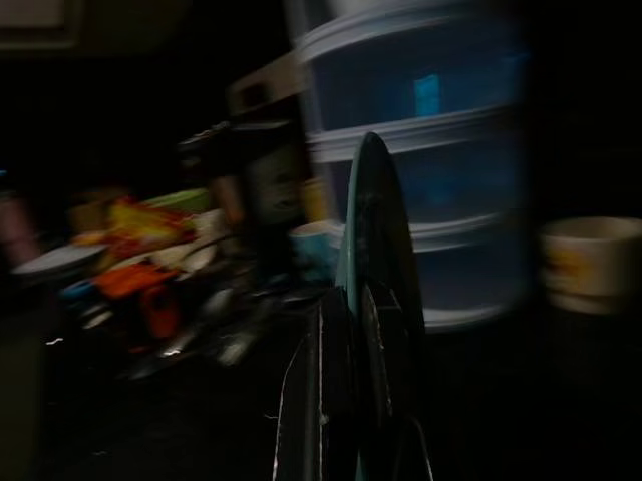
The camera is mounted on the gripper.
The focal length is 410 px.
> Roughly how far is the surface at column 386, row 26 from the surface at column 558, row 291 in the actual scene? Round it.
Around 35 cm.
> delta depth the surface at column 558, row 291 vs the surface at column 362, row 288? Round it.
My estimate is 37 cm.
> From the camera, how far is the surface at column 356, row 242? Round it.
The surface at column 356, row 242 sits about 12 cm away.
